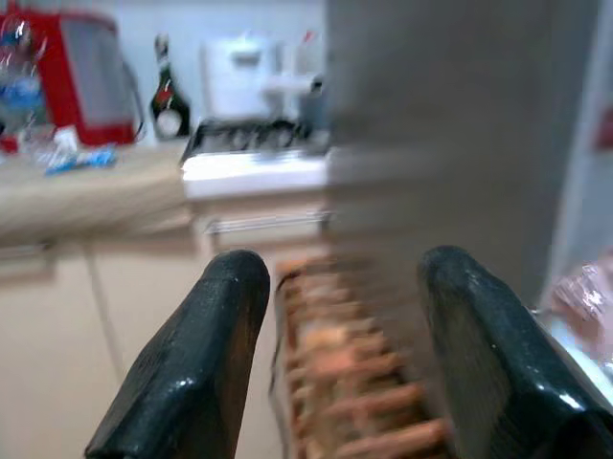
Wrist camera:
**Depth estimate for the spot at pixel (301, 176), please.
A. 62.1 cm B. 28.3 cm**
A.

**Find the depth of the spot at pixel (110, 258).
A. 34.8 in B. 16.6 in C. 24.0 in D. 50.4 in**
C.

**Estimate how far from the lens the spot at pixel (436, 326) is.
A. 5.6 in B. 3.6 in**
B.

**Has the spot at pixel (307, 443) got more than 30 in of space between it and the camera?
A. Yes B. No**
B.

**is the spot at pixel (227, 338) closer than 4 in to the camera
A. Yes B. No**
A.

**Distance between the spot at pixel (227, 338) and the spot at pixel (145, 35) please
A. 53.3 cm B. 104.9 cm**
B.

